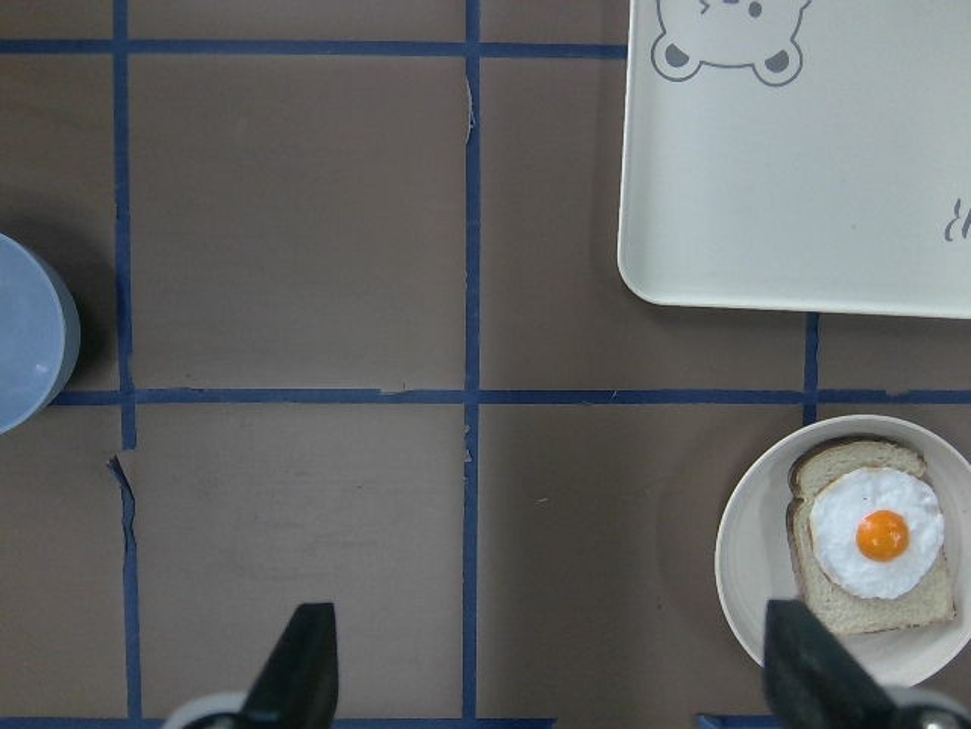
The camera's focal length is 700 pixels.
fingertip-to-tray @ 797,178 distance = 42.7 centimeters
